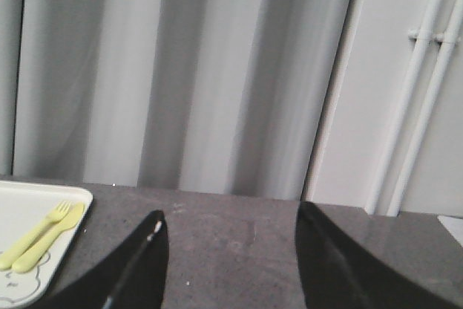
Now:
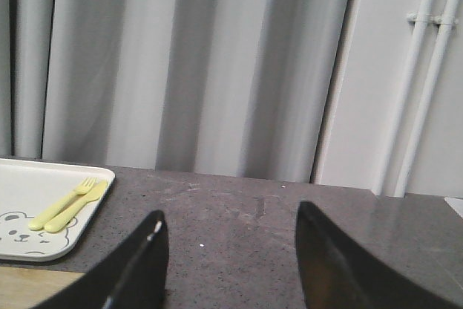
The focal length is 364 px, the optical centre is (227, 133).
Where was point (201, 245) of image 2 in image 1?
[187, 283]
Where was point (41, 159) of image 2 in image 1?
[11, 176]
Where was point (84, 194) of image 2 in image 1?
[58, 221]
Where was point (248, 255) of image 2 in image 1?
[239, 296]
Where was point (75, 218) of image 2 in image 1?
[48, 252]
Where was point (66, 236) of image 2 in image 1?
[37, 277]
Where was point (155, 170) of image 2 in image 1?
[137, 188]
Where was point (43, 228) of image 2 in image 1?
[11, 267]
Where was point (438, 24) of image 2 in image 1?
[439, 42]
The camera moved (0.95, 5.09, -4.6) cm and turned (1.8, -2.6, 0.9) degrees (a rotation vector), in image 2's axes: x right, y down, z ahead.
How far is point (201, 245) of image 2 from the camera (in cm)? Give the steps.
In image 1: (187, 283)
Lens distortion: small
With the camera's turn undone = (187, 283) rotated by (-1.8, 2.6, -0.9) degrees = (206, 296)
Shift in y = 296 - 245 = 51 px
Pixels from centre = 296 - 133 = 163 px
Depth = (focal length · move down - pixels from centre · move ahead) / shift = (364 · 5.09 - 163 · (-4.6)) / 51 = (1852.76 - (-749.8)) / 51 = 2602.56 / 51 = 51.0 cm
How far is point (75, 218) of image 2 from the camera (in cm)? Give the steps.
In image 1: (48, 252)
Lens distortion: small
With the camera's turn undone = (48, 252) rotated by (-1.8, 2.6, -0.9) degrees = (68, 265)
Shift in y = 265 - 218 = 47 px
Pixels from centre = 265 - 133 = 132 px
Depth = (focal length · move down - pixels from centre · move ahead) / shift = (364 · 5.09 - 132 · (-4.6)) / 47 = (1852.76 - (-607.2)) / 47 = 2459.96 / 47 = 52.3 cm
